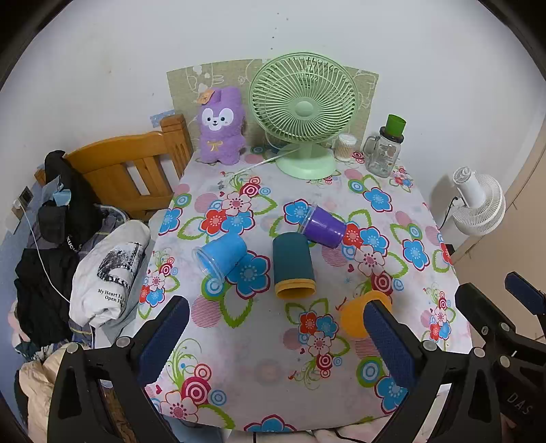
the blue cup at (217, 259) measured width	0.061 m
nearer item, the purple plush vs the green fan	the green fan
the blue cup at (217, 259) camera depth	0.328 m
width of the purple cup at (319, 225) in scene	0.080 m
